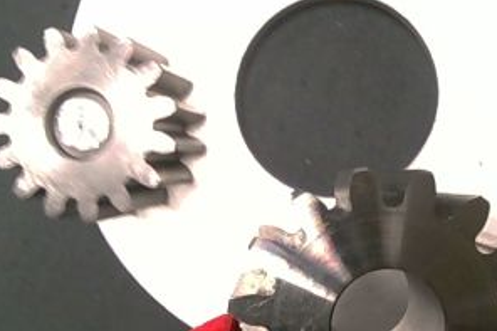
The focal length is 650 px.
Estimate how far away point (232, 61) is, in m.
0.165
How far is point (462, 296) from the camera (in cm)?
8.4
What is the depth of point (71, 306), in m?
0.176
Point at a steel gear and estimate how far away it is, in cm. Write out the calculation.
Position in the image: (99, 121)
Opposite edges: (91, 221), (98, 31)
Size in the image = √((98 - 91)² + (221 - 31)²) = 190 px
Physical size ≈ 4.2 cm
Depth = focal length · physical size / size in the image = 650 · 4.2 / 190 = 14.4 cm
